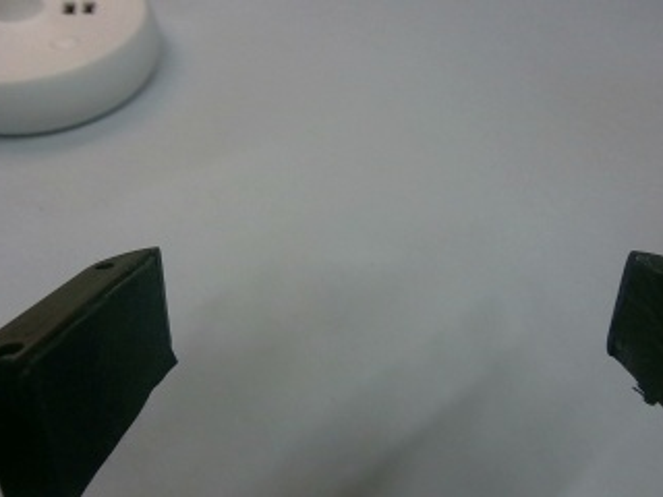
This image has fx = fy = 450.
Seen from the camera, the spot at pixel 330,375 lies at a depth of 154 mm.
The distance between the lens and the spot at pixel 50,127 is 206 mm.
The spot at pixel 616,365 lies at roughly 163 mm from the camera.
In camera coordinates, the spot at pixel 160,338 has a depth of 87 mm.
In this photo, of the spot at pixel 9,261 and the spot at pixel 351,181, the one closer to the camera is the spot at pixel 9,261.
